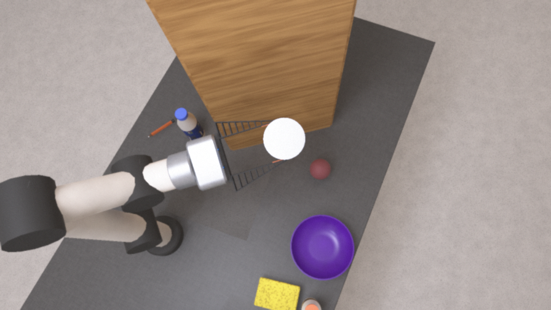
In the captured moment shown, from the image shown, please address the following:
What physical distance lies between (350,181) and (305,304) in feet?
1.103

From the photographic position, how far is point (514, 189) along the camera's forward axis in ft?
5.778

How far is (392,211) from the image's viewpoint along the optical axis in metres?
1.767

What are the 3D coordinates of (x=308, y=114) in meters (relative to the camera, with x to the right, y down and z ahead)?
(0.083, -0.101, 0.889)

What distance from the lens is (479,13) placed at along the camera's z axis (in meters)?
2.099

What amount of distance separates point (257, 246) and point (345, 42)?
543 millimetres

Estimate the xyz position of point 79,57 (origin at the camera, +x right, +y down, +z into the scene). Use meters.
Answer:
(-1.216, -0.605, 2.200)

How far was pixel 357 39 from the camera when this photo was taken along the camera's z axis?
3.564 ft

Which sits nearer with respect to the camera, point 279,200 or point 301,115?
point 301,115

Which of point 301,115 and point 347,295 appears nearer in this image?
point 301,115

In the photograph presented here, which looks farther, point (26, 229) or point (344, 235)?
point (344, 235)

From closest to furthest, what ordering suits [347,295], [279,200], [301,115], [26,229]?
[26,229] → [301,115] → [279,200] → [347,295]

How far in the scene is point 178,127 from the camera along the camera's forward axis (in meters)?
1.033

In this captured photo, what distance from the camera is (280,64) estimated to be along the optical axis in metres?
0.654

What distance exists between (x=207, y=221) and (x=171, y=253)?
117mm

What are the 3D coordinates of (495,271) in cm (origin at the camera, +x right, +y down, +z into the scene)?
(102.6, 54.2, 164.7)

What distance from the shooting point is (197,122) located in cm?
94.0

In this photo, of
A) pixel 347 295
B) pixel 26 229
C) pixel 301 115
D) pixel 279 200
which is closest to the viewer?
pixel 26 229

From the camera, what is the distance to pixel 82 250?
93.7 cm

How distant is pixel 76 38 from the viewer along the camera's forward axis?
2248mm

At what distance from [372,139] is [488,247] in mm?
1131

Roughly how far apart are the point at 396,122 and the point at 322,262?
436 millimetres

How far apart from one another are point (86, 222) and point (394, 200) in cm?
151.5
